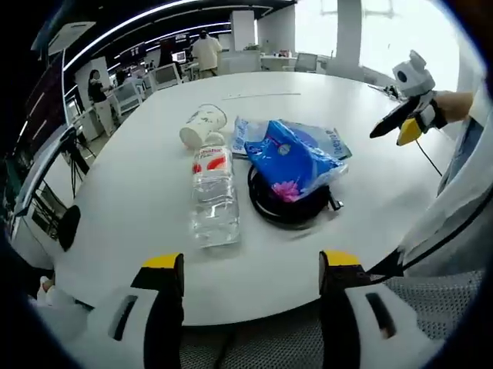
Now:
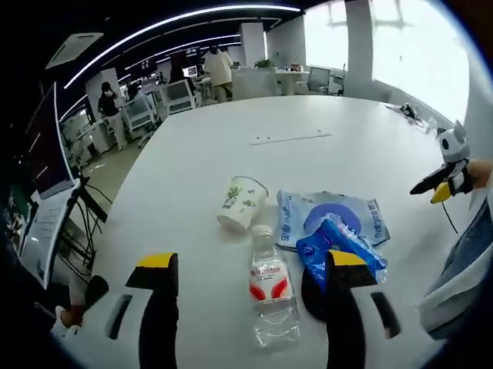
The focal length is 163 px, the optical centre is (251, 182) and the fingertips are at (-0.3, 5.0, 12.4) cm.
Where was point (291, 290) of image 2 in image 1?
[230, 169]
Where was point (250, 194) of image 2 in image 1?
[208, 114]
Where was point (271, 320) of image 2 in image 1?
[210, 212]
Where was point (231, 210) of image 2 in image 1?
[190, 123]
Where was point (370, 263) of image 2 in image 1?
[325, 163]
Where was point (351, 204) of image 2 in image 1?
[308, 130]
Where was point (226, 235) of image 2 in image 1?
[187, 152]
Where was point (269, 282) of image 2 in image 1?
[207, 158]
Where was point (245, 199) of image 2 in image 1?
[203, 116]
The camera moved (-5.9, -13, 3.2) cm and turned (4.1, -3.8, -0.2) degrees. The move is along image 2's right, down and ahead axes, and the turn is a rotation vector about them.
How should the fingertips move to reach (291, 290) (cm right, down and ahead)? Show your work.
Match in image 1: (230, 169)
Lens distortion: too large to triangulate
Depth by eye ≈ 15.7 cm
Right of the camera ≈ 4.7 cm
Down from the camera ≈ 12.8 cm
From the fingertips = (right, down, depth) - fingertips = (4.7, 12.8, 15.7) - (-0.3, 5.0, 12.4) = (5.0, 7.8, 3.3) cm
Between the fingers? no
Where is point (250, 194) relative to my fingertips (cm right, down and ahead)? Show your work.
Match in image 1: (208, 114)
Lens distortion: too large to triangulate
Depth by eye ≈ 26.6 cm
Right of the camera = (x - centre x) · depth / focal length = (250 - 251) · 26.6 / 163 = -0.2 cm
Down from the camera = (y - centre y) · depth / focal length = (194 - 182) · 26.6 / 163 = 2.0 cm
From the fingertips = (right, down, depth) - fingertips = (-0.2, 2.0, 26.6) - (-0.3, 5.0, 12.4) = (0.1, -3.0, 14.2) cm
Between the fingers? no
